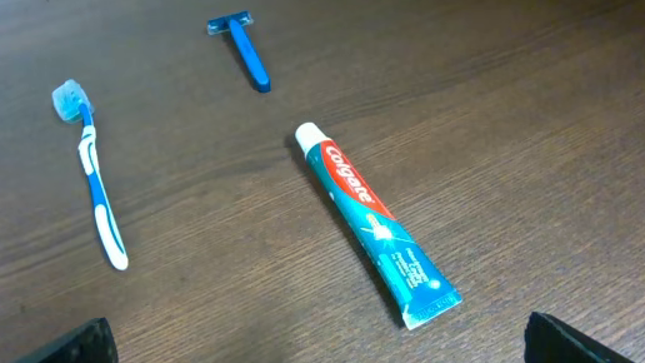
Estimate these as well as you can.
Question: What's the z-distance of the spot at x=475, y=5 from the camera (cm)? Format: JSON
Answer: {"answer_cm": 40.0}

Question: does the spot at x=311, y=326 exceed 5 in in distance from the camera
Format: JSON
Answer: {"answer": true}

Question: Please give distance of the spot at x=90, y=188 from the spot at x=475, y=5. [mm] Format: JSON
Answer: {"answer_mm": 376}

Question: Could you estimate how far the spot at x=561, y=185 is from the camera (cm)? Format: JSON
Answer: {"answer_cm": 26.1}

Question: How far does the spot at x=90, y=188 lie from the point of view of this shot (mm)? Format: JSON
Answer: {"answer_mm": 272}

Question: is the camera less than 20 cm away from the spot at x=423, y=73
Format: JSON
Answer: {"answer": false}

